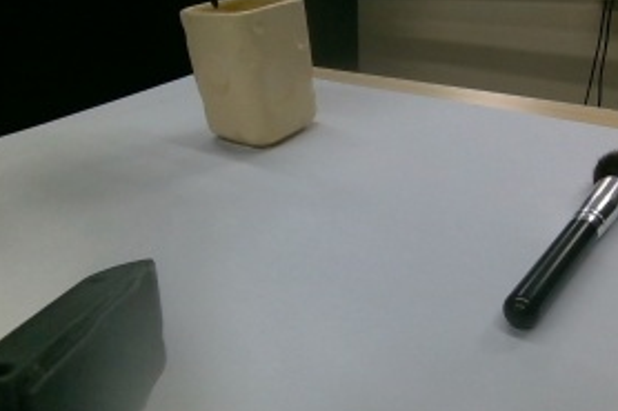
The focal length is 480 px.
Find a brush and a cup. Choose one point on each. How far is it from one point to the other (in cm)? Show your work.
Brush: pixel (574, 238), depth ≈ 24.6 cm
Cup: pixel (250, 67), depth ≈ 37.1 cm
Offset across the image ≈ 23.3 cm
Depth offset = 37.1 - 24.6 = 12.5 cm
Total distance = √(offset across the image² + depth offset²) = √(23.3² + 12.5²) = 26.4 cm
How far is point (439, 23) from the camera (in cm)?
152.1
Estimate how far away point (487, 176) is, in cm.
34.0
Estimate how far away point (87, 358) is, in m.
0.066
